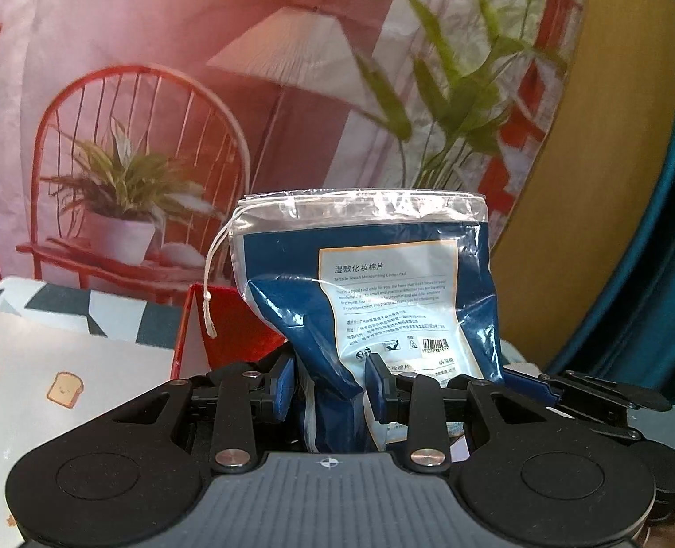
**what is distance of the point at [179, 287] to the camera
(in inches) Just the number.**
21

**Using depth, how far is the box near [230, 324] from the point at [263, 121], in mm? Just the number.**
286

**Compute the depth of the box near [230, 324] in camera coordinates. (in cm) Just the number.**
30

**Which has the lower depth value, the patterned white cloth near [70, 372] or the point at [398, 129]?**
patterned white cloth near [70, 372]

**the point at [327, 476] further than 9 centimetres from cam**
No

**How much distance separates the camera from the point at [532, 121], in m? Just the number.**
0.48

